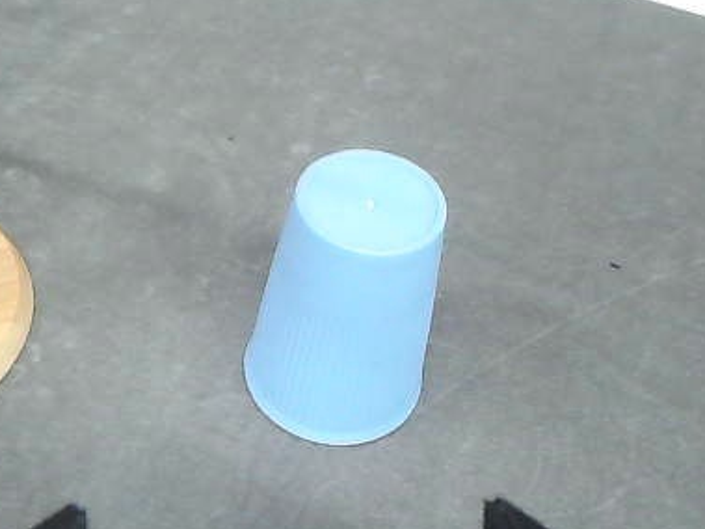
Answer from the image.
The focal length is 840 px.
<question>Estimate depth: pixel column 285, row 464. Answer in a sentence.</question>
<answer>Along the camera's viewing axis, pixel column 285, row 464 is 0.357 m out.</answer>
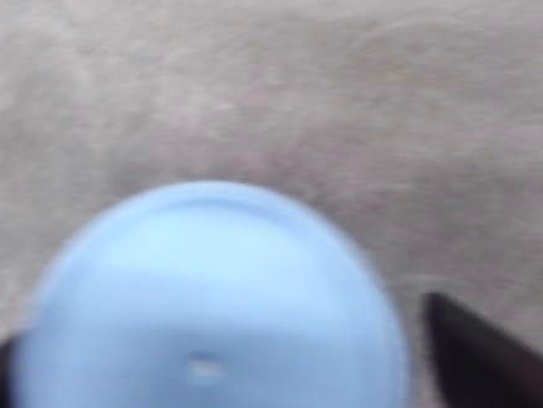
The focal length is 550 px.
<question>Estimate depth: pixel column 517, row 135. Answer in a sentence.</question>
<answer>Along the camera's viewing axis, pixel column 517, row 135 is 0.198 m out.</answer>
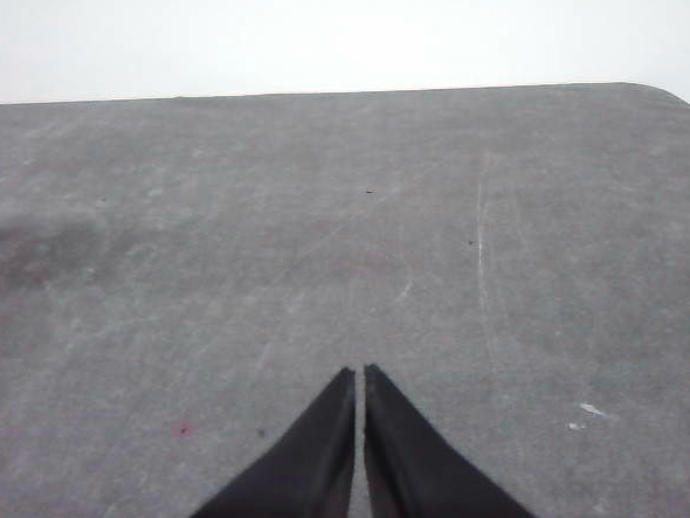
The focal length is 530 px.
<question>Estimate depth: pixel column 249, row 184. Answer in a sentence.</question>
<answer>Along the camera's viewing axis, pixel column 249, row 184 is 0.479 m out.</answer>
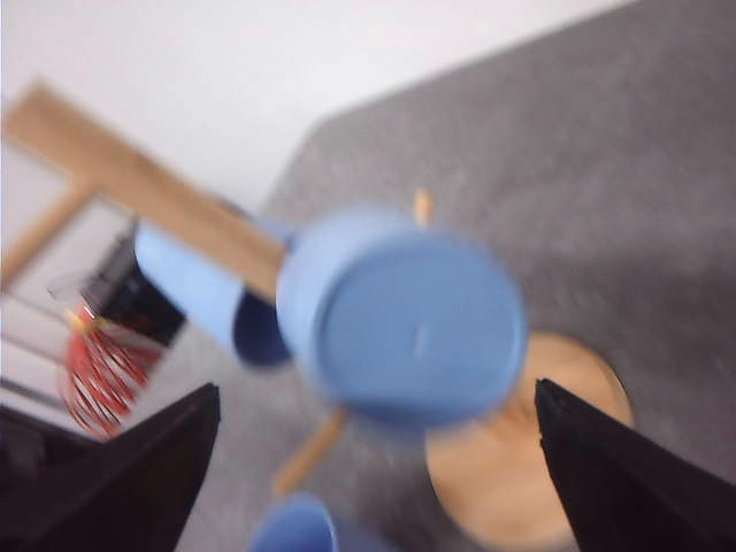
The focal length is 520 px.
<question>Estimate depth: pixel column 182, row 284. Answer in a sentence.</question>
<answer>Along the camera's viewing axis, pixel column 182, row 284 is 0.270 m out.</answer>
